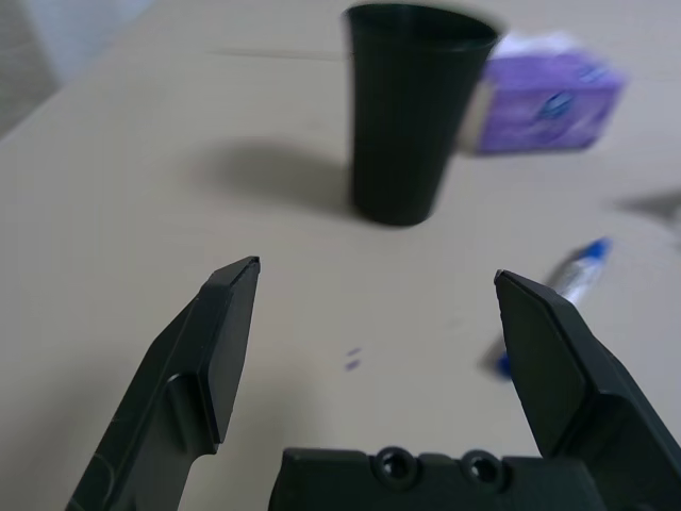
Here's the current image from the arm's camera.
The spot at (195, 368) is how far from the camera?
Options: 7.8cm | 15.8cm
7.8cm
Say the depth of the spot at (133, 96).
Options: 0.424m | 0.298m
0.424m
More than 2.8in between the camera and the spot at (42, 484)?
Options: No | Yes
Yes
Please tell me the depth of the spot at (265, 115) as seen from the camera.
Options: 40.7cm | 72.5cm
40.7cm
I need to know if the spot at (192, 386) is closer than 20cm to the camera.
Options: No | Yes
Yes
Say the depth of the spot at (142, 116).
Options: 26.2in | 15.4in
15.4in
